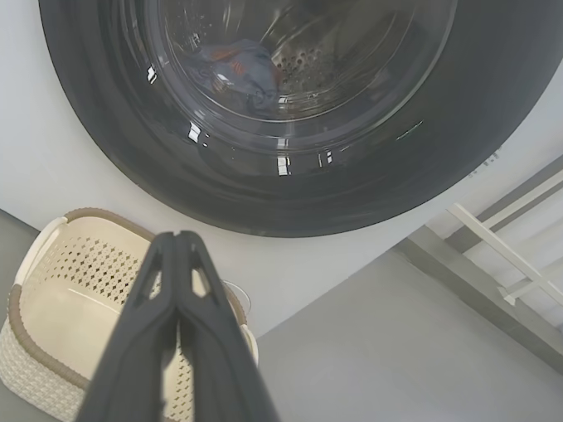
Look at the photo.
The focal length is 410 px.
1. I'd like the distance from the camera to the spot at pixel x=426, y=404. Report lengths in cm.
About 108.0 cm.
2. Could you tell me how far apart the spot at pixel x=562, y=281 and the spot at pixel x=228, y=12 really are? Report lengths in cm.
Estimated: 207.7 cm.
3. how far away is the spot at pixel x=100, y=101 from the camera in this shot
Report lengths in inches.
It's about 15.9 in away.
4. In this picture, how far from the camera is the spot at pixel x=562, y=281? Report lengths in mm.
I'd estimate 1995 mm.
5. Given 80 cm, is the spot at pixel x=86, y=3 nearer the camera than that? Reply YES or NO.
YES
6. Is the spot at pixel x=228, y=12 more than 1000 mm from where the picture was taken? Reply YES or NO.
NO
